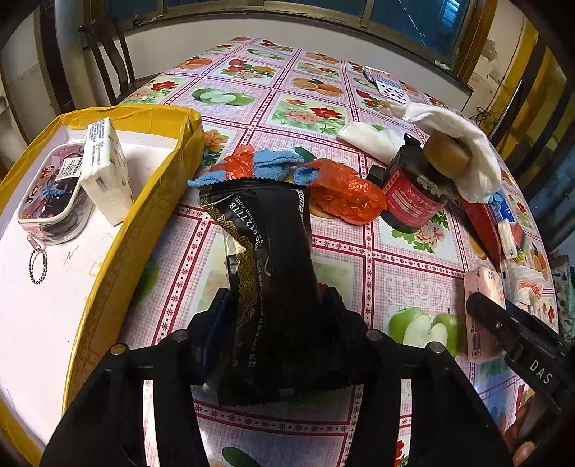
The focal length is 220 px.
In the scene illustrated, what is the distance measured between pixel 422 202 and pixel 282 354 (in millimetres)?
141

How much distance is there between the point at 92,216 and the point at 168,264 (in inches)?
3.34

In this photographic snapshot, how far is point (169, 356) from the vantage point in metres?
0.063

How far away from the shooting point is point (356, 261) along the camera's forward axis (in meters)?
0.153

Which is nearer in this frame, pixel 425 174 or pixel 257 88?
pixel 425 174

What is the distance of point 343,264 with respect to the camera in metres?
0.150

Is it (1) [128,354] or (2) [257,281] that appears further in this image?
(2) [257,281]

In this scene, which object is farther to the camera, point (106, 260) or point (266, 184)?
point (266, 184)

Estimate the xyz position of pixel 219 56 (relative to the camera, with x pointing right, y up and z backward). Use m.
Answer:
(-0.115, 0.360, -0.326)

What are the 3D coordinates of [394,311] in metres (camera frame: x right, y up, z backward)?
(0.084, -0.054, -0.135)

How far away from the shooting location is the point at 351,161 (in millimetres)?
212

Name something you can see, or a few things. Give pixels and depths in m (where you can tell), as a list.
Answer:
- white tissue pack (106, 172): 0.098 m
- long black foil pouch (269, 273): 0.100 m
- orange plastic bag (341, 189): 0.145 m
- yellow-rimmed tray (118, 258): 0.089 m
- cartoon pouch (53, 193)

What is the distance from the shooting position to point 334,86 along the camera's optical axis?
330 millimetres

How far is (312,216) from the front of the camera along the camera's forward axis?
168 mm

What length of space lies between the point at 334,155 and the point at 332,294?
0.520ft

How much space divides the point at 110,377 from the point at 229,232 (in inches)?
3.54

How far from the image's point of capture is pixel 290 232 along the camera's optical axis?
0.108 m

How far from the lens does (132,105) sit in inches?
6.06
